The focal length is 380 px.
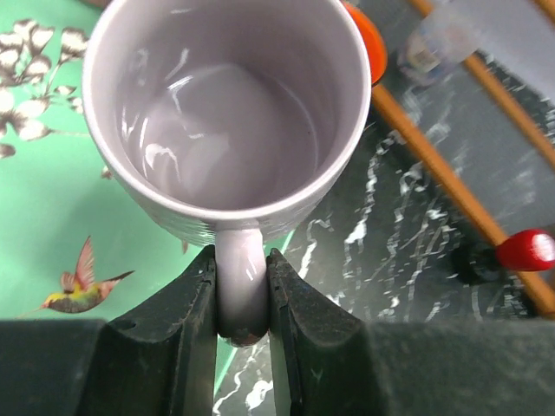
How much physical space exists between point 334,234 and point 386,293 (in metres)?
0.069

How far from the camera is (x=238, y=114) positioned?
0.521ft

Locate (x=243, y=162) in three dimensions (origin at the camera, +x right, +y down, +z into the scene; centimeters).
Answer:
(-1.5, -1.9, 15.9)

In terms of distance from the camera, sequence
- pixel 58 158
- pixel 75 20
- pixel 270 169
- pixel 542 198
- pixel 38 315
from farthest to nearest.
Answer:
pixel 542 198 > pixel 75 20 > pixel 58 158 > pixel 38 315 > pixel 270 169

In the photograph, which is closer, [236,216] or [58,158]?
[236,216]

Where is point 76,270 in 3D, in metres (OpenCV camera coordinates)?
(-0.134, 0.042, 0.240)

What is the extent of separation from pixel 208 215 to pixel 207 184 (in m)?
0.051

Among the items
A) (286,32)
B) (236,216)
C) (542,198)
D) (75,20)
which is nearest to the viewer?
(236,216)

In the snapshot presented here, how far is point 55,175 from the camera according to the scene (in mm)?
254

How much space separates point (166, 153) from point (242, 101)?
39 millimetres

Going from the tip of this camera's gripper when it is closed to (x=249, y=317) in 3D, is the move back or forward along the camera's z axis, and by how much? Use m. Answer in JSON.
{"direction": "back", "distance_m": 0.033}

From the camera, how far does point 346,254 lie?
33.3 cm

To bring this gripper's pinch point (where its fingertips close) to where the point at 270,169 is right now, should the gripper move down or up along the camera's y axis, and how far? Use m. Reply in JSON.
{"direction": "up", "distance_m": 0.035}

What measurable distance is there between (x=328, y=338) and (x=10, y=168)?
10.55 inches

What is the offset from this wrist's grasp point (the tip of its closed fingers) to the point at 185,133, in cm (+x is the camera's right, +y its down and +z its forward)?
(-2.5, -5.0, 0.7)

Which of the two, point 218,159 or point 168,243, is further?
point 168,243

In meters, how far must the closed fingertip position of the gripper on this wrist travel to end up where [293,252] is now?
0.168

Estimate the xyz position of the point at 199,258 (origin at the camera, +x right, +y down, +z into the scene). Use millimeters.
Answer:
(-27, 17, 127)

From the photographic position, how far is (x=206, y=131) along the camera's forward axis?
157 millimetres

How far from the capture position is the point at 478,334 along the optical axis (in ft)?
0.113

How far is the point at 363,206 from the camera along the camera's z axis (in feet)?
1.176

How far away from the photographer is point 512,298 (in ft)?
1.296

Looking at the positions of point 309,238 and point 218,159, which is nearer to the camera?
point 218,159

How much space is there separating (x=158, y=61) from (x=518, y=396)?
144mm

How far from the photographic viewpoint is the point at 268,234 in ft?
0.447

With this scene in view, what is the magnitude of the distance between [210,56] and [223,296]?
0.097 meters

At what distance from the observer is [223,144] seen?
158mm
